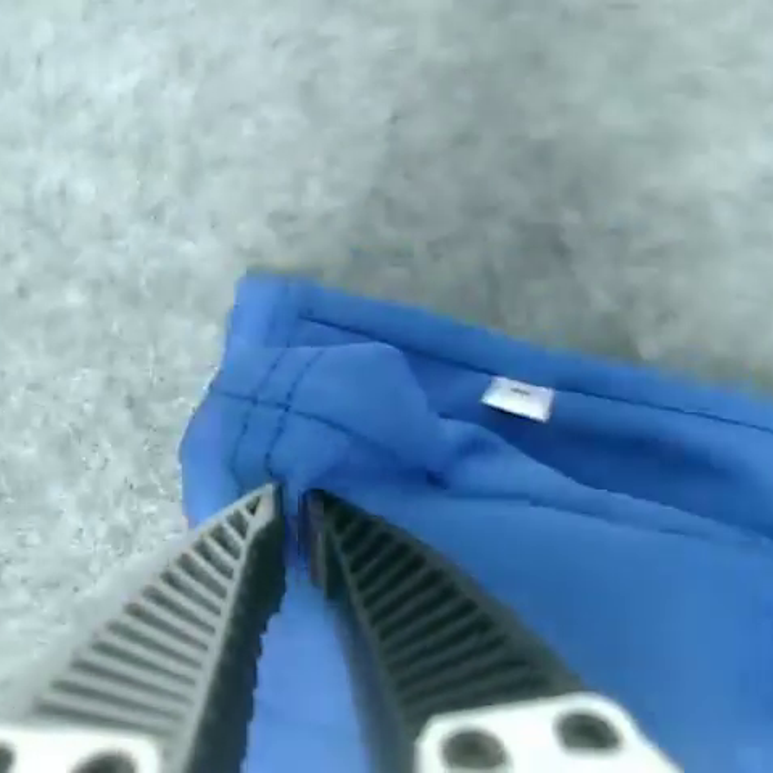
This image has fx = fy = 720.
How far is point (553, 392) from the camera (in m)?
0.17
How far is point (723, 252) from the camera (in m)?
0.18
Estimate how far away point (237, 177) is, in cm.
18.6
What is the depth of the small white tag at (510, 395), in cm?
15.9
